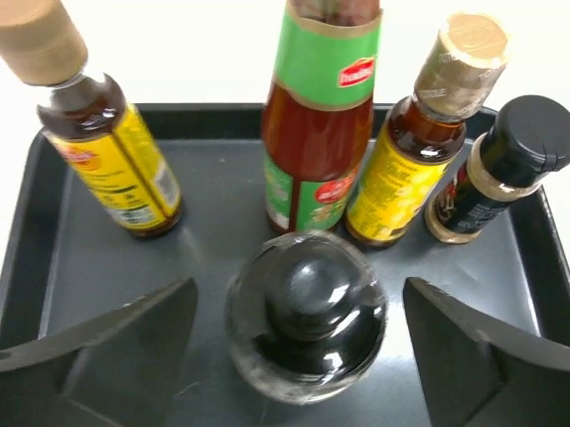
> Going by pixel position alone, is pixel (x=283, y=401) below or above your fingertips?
Below.
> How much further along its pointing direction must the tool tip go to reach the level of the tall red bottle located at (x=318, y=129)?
About 51 mm.
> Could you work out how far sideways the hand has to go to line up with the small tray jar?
Right by 98 mm.
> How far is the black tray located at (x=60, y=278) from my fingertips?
About 175 mm.
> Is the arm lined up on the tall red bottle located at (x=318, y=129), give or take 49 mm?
Yep.
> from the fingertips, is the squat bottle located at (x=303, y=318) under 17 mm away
Nope.
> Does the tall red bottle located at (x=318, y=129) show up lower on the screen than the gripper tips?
Nope.
